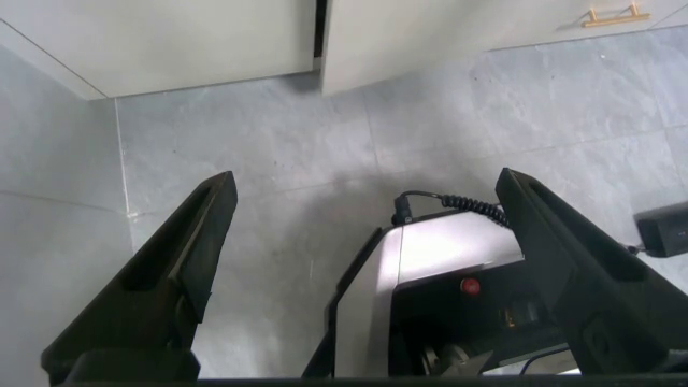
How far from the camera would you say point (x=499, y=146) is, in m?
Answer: Roughly 0.864 metres from the viewpoint.
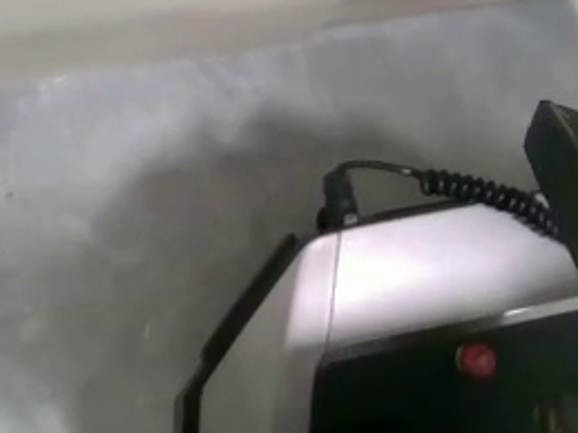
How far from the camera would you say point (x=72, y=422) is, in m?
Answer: Roughly 0.760 metres from the viewpoint.
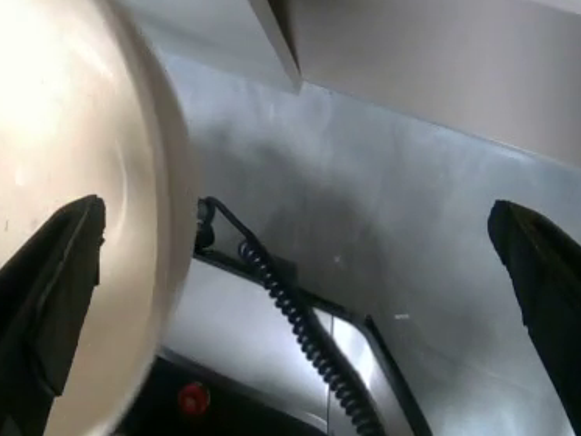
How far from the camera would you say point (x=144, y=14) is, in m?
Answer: Roughly 0.441 metres from the viewpoint.
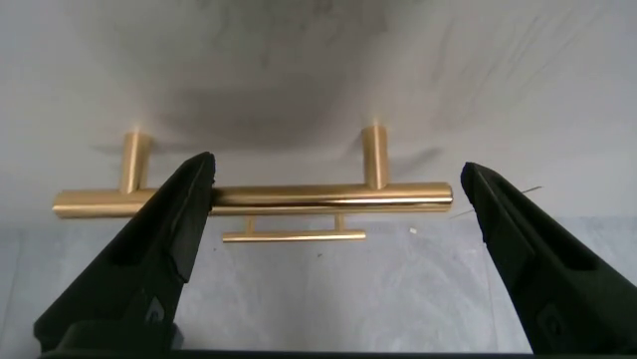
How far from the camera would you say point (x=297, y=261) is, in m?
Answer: Roughly 0.518 metres from the viewpoint.
